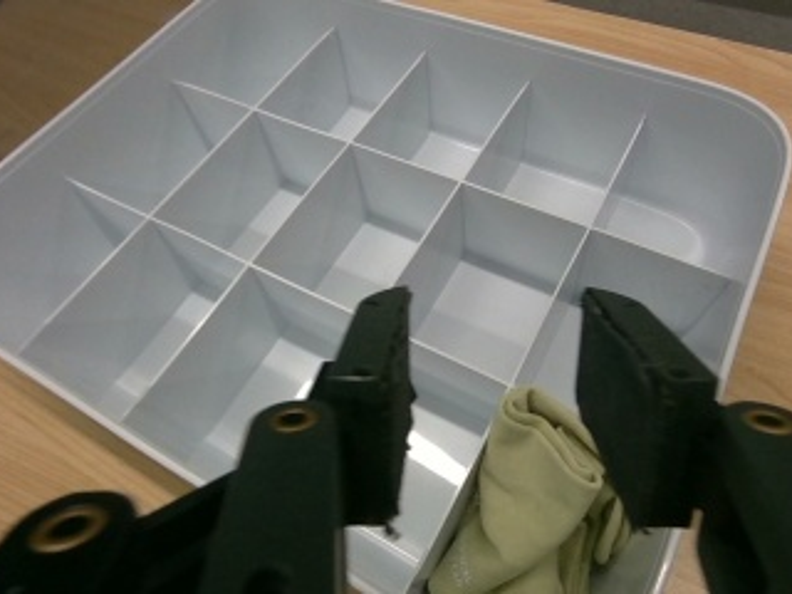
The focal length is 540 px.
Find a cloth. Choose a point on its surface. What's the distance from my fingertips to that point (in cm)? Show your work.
Where the fingertips would meet: pixel (492, 328), depth ≈ 11.2 cm
Cloth: pixel (543, 525), depth ≈ 17.8 cm
Ahead = object depth - fingertip depth = 17.8 - 11.2 = 6.6 cm
Right of the fingertips ≈ 2.2 cm
Down from the fingertips ≈ 6.9 cm
Straight-line distance = √(ahead² + right² + down²) = √(6.6² + 2.2² + 6.9²) = 9.8 cm
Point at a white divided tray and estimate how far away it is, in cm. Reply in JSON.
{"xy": [327, 152], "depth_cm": 27.8}
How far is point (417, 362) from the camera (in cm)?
22.4
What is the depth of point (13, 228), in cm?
25.4
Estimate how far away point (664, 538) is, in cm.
15.0
